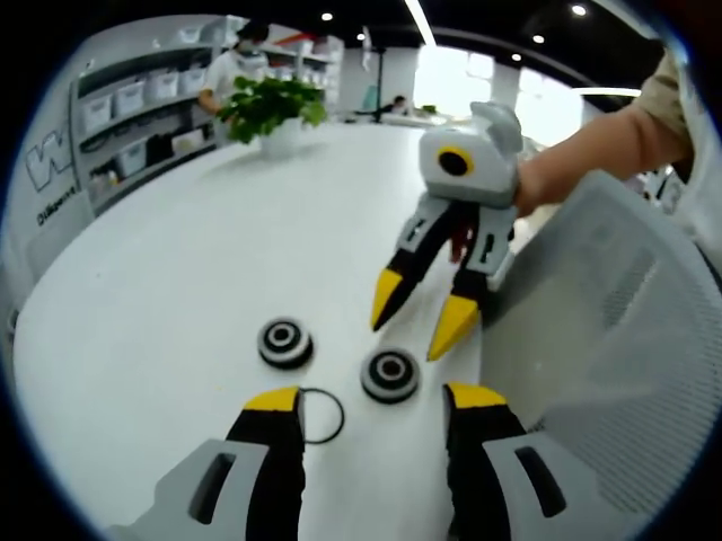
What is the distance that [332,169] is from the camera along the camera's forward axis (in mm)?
550

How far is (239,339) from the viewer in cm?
18.6

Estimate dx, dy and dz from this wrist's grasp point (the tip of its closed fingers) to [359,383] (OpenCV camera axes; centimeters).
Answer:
(-1.1, 2.2, 5.3)

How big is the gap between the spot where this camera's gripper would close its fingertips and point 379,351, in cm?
5.5

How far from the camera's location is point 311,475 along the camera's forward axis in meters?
0.11

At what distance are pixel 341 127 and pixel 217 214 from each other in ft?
4.13

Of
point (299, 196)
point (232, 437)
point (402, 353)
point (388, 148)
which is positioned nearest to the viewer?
point (232, 437)

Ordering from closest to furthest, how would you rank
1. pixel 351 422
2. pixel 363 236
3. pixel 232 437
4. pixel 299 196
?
pixel 232 437, pixel 351 422, pixel 363 236, pixel 299 196

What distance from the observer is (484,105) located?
0.428 feet

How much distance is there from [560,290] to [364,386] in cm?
19.3

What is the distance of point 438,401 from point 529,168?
245 millimetres

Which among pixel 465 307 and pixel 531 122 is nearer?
pixel 465 307

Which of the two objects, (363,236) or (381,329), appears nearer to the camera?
(381,329)

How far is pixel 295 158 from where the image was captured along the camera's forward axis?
64.7 centimetres

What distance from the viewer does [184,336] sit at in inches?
7.03

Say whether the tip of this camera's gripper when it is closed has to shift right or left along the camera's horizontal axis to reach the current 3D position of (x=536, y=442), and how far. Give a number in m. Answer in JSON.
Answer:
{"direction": "right", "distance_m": 0.050}

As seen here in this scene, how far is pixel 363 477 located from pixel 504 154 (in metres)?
0.24

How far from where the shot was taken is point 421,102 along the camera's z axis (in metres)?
3.73

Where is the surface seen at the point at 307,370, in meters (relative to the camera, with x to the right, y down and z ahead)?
(-0.048, 0.072, 0.173)

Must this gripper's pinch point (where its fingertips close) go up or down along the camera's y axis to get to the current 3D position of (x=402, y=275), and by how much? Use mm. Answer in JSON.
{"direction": "up", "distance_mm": 60}

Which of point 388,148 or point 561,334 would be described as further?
point 388,148

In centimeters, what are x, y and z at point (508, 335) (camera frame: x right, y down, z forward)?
(14.4, 6.0, 21.3)

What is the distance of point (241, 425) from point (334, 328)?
0.14 m

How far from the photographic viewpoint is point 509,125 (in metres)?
0.12

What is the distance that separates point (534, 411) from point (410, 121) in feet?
11.62

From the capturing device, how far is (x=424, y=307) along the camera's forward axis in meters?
0.23

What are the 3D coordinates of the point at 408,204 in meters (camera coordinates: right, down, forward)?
(0.071, -0.129, 0.407)
